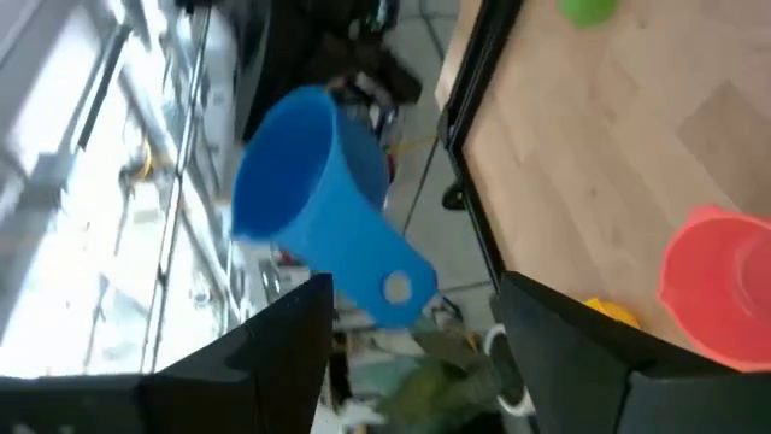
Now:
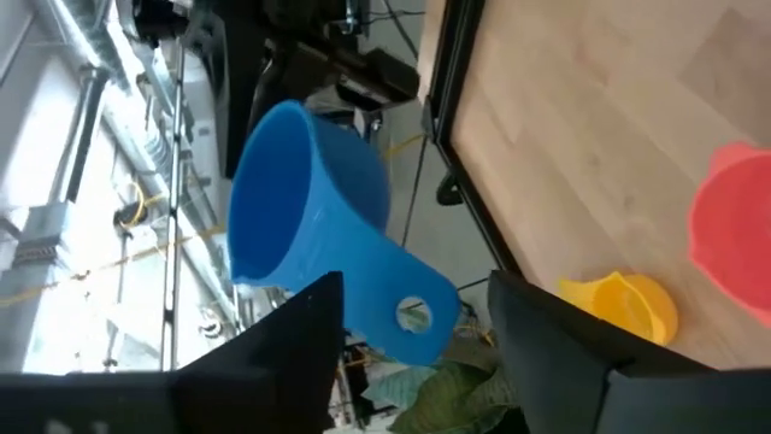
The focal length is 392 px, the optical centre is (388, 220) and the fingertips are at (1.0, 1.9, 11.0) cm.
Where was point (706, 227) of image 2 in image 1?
[675, 272]
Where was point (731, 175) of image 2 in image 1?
[702, 231]
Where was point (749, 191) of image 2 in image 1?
[716, 247]
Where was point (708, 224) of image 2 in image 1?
[677, 270]
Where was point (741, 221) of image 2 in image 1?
[706, 271]
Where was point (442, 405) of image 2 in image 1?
[421, 397]
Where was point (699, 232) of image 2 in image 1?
[668, 275]
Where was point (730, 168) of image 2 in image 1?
[701, 224]
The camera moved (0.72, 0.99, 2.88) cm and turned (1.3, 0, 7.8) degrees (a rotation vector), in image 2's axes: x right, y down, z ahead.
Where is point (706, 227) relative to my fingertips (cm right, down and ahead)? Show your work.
In image 1: (675, 272)
Lens distortion: small
Without the rotation = (675, 272) rotated by (-1.3, 0, -7.8) degrees = (681, 241)
Parallax in x = 681 - 706 = -25 px
Pixels from centre = 681 - 388 = 293 px
Depth = (focal length * move right - pixels from centre * move ahead) / parallax = (392 * 0.72 - 293 * 2.88) / (-25) = (282.24 - 843.84) / (-25) = -561.6 / (-25) = 22.5 cm
Right of the camera ~ 18.6 cm
Down from the camera ~ 0.4 cm
Offset = (right, down, depth) - fingertips = (18.6, 0.4, 22.5) - (1.0, 1.9, 11.0) = (17.6, -1.5, 11.5) cm
Would closing now pinch that exact spot? no
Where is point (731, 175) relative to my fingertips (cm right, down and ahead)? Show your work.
In image 1: (702, 231)
Lens distortion: small
Without the rotation = (702, 231) rotated by (-1.3, 0, -7.8) degrees = (701, 197)
Parallax in x = 701 - 731 = -30 px
Pixels from centre = 701 - 388 = 313 px
Depth = (focal length * move right - pixels from centre * move ahead) / parallax = (392 * 0.72 - 313 * 2.88) / (-30) = (282.24 - 901.44) / (-30) = -619.2 / (-30) = 20.6 cm
Right of the camera ~ 18.4 cm
Down from the camera ~ -2.4 cm
Offset = (right, down, depth) - fingertips = (18.4, -2.4, 20.6) - (1.0, 1.9, 11.0) = (17.4, -4.3, 9.6) cm
Would closing now pinch that exact spot? no
